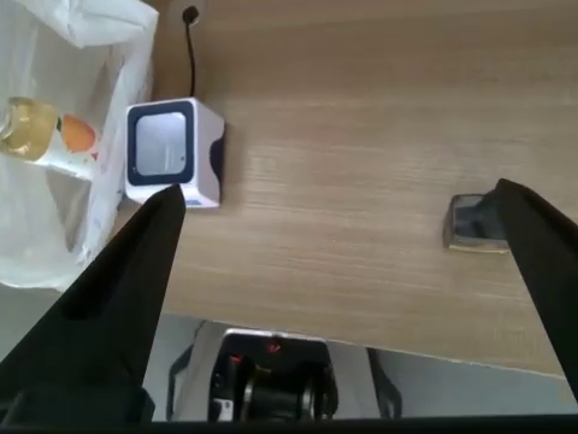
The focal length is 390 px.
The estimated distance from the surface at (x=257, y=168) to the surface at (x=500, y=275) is 28.2 cm.
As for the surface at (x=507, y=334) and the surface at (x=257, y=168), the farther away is the surface at (x=257, y=168).
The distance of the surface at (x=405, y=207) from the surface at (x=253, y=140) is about 19.5 cm.
